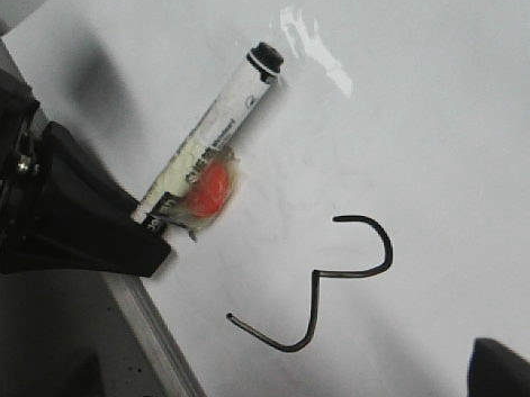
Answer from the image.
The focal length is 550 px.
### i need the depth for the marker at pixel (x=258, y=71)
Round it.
24 centimeters

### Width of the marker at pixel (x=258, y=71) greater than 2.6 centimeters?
No

